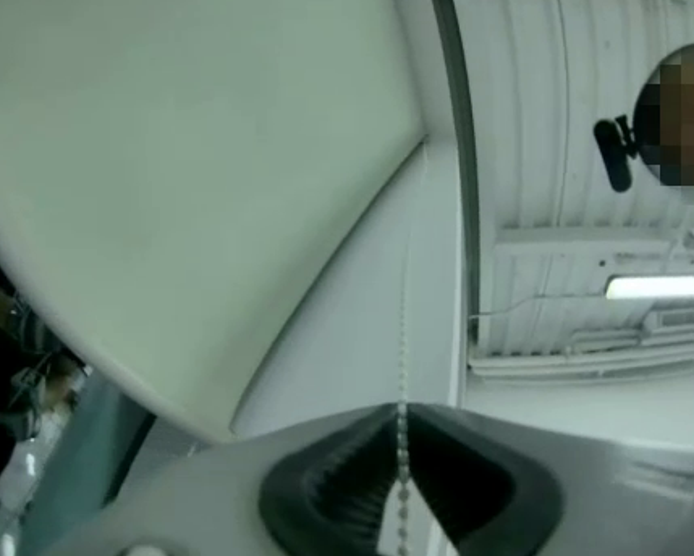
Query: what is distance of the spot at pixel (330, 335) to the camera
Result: The spot at pixel (330, 335) sits 10.4 in from the camera.
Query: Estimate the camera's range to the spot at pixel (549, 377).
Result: The range from the camera to the spot at pixel (549, 377) is 71.0 in.
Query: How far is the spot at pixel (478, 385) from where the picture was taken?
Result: The camera's distance to the spot at pixel (478, 385) comes out to 83.1 in.
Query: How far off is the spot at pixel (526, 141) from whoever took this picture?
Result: Along the camera's viewing axis, the spot at pixel (526, 141) is 40.4 in out.
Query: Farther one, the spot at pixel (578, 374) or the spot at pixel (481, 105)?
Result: Checking the spot at pixel (578, 374) against the spot at pixel (481, 105), the farther from the camera turns out to be the spot at pixel (578, 374).
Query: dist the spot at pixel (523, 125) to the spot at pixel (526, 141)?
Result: Measured point to point, the spot at pixel (523, 125) and the spot at pixel (526, 141) are 3.7 in apart.
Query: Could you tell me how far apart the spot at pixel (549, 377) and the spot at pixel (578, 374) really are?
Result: Straight-line distance, the spot at pixel (549, 377) to the spot at pixel (578, 374): 12.7 in.
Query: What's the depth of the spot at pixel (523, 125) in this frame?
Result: From the lens, the spot at pixel (523, 125) is about 38.8 in away.
